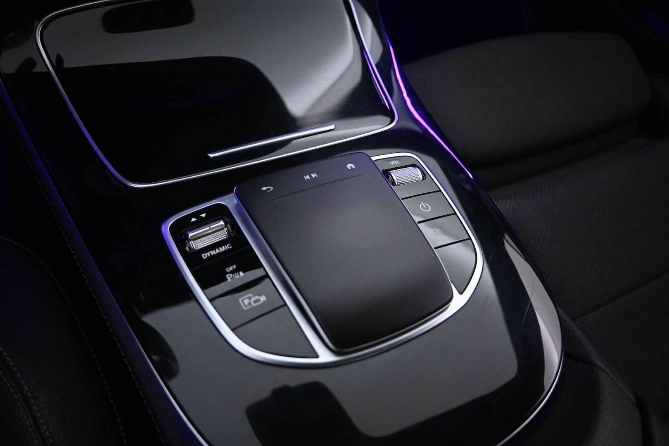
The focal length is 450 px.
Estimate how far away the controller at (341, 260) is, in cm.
24.2
